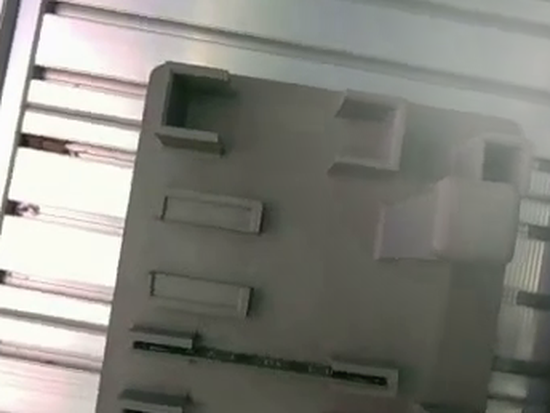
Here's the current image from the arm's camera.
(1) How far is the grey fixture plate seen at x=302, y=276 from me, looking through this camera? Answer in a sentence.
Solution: It's about 35.5 cm away.
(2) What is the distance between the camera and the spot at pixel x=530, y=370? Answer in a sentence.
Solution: I'd estimate 36.6 cm.
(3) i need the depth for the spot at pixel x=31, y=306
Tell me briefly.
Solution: Looks like 35.8 cm.
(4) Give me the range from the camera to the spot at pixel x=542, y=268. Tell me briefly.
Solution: Estimated at 36.9 cm.
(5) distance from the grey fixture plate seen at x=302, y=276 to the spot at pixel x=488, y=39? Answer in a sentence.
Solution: That's roughly 17.7 cm.
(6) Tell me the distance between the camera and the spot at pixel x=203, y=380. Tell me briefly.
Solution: Roughly 34.9 cm.
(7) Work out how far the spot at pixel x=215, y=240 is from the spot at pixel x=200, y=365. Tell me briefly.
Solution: Roughly 7.0 cm in a straight line.
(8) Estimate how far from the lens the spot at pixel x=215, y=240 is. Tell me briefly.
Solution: Depth: 35.3 cm.
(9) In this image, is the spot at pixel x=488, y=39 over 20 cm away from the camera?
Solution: Yes.
